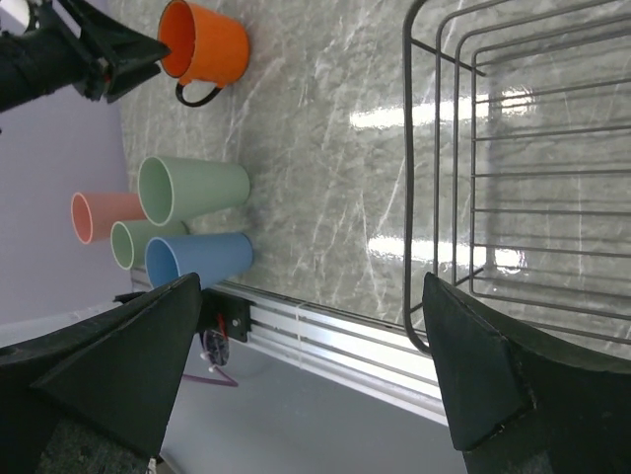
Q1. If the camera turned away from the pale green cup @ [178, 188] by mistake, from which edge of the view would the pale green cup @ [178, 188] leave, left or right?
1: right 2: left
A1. 2: left

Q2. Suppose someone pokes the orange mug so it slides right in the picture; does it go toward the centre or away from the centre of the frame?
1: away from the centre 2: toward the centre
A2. 2: toward the centre

